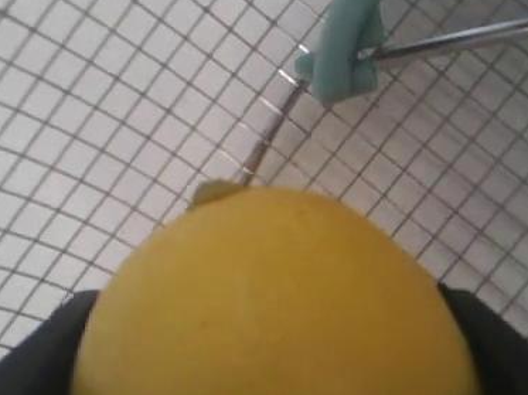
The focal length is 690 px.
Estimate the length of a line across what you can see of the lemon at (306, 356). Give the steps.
True span ≈ 5.1 cm
Edge pixels: (78, 356), (469, 356)
Apparent span = 469 - 78 = 391 px
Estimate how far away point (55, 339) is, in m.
0.096
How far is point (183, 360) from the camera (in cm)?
8.1
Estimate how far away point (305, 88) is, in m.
0.142
